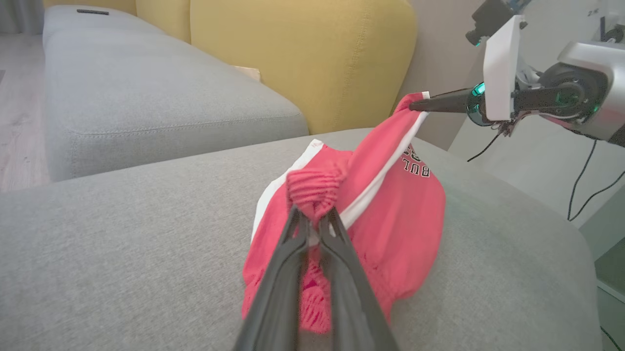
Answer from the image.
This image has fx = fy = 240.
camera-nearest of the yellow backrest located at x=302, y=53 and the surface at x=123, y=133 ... the surface at x=123, y=133
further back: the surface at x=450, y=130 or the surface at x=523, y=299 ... the surface at x=450, y=130
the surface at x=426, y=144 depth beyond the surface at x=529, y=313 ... 35.3 cm
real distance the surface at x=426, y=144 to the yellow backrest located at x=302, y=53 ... 44.1 cm
